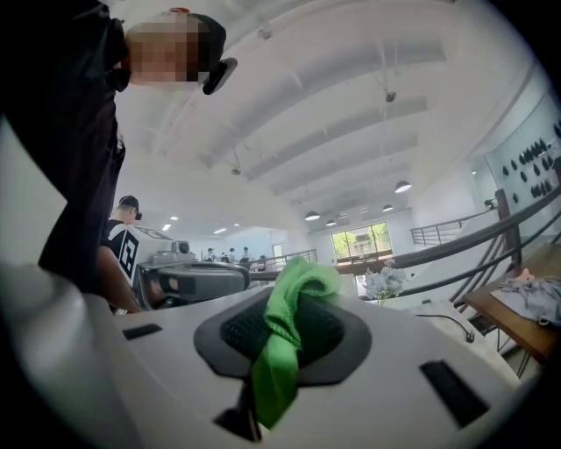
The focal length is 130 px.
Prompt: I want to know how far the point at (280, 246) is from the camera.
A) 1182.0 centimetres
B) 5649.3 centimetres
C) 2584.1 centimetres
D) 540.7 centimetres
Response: D) 540.7 centimetres

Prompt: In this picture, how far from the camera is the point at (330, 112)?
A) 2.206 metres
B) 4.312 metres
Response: A) 2.206 metres

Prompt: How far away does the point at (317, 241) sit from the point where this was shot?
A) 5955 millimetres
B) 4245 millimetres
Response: A) 5955 millimetres

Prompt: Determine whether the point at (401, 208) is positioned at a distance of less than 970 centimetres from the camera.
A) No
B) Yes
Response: B) Yes

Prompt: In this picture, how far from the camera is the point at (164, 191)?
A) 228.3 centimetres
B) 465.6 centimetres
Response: A) 228.3 centimetres

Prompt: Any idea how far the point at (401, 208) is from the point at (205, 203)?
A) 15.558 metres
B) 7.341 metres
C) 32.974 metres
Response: B) 7.341 metres

